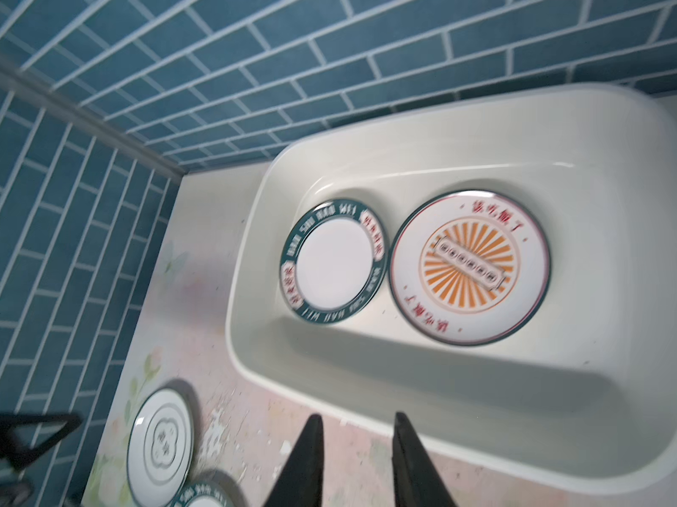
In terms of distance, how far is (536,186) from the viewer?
33.5 cm

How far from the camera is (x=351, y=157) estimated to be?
44.7 cm

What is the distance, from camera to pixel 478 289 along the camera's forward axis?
0.322 metres

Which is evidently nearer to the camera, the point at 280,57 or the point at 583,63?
the point at 583,63

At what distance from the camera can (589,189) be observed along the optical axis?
307 millimetres

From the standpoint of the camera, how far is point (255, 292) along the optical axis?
439mm

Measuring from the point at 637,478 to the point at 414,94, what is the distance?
41.9cm

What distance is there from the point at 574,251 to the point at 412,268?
0.174 metres

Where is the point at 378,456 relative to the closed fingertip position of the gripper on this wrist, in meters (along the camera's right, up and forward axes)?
(0.045, -0.178, 0.247)

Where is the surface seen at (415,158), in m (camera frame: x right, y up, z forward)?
(0.109, 0.125, 0.404)

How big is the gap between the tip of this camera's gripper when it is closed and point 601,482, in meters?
0.224

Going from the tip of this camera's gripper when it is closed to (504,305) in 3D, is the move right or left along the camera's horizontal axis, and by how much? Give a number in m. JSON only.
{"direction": "right", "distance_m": 0.178}

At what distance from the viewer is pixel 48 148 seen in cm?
59.0

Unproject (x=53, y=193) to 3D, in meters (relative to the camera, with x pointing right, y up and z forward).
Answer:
(-0.571, 0.112, 0.596)

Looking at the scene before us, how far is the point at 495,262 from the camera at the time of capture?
31.8cm

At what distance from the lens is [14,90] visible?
546 millimetres

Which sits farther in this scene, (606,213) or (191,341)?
(191,341)

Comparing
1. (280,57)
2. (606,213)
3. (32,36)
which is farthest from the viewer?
(32,36)

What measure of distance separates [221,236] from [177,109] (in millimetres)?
229

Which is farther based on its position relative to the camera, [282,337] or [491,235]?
[282,337]

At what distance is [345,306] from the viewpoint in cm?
38.9

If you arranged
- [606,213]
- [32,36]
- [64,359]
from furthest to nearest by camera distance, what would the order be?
[64,359] > [32,36] > [606,213]

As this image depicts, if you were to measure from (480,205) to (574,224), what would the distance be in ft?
0.323

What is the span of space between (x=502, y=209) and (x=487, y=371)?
6.80 inches

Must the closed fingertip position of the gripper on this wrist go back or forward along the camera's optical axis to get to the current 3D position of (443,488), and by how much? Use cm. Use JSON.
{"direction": "back", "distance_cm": 3.1}

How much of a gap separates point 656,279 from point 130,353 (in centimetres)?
86.8

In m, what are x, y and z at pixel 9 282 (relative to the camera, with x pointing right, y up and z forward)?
(-0.605, -0.049, 0.546)
